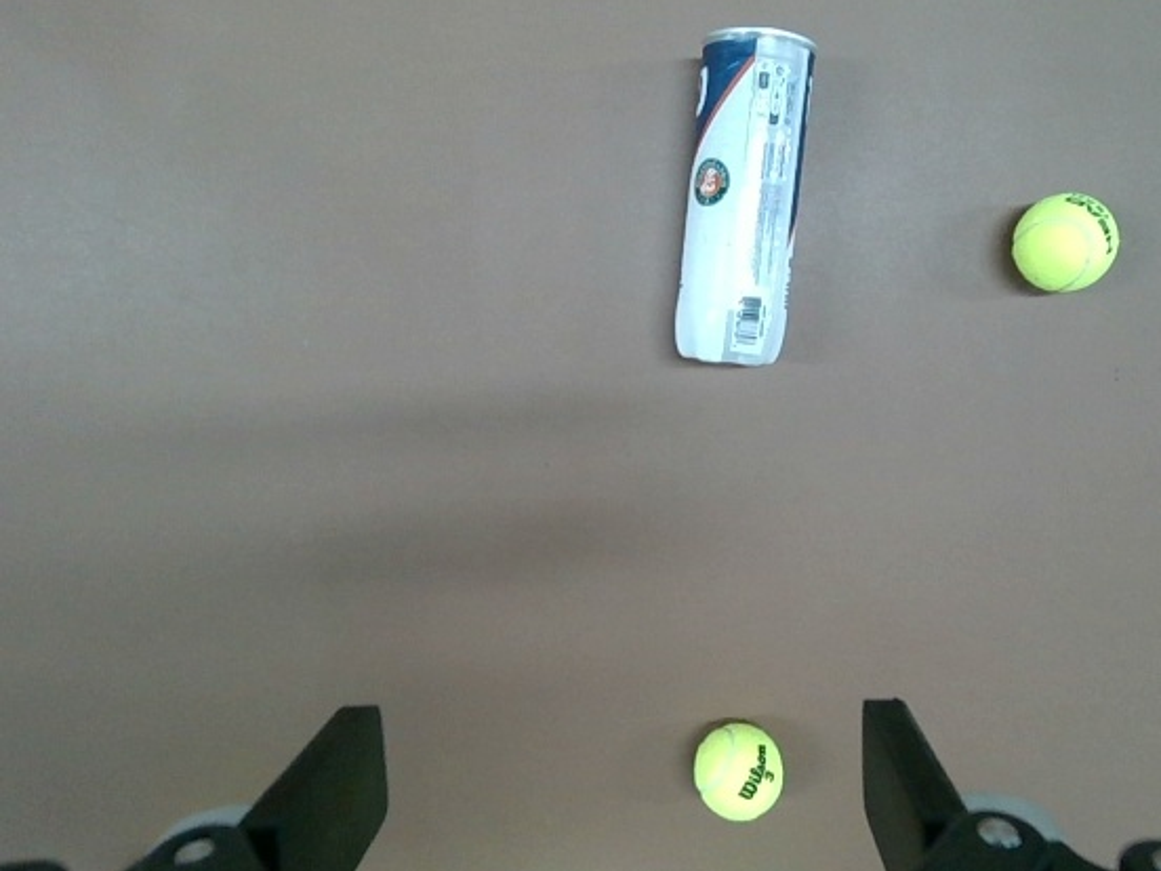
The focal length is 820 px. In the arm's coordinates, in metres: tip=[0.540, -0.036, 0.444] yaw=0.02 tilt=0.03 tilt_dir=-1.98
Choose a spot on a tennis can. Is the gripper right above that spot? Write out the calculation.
Tennis can: at (747, 196)
Going straight down, the gripper lands at: (665, 411)
Error right in the picture ≈ 0.056 m
Error up in the picture ≈ 0.146 m
Picture right, in the arm's axes = (cos(yaw), sin(yaw)) = (cos(0.02), sin(0.02)) = (1.000, 0.020)
Picture up, in the arm's axes = (-sin(yaw), cos(yaw)) = (-0.020, 1.000)
Move = error right × picture right + error up × picture up = 0.056 × (1.000, 0.020) + 0.146 × (-0.020, 1.000) = (0.053, 0.147) m
Goal = tip + move = (0.540, -0.036) + (0.053, 0.147) = (0.593, 0.111) m
Distance to move = √(0.053² + 0.147²) = 0.156 m
Lined up (within 0.02 m)? 0.156 ≥ 0.02, so no
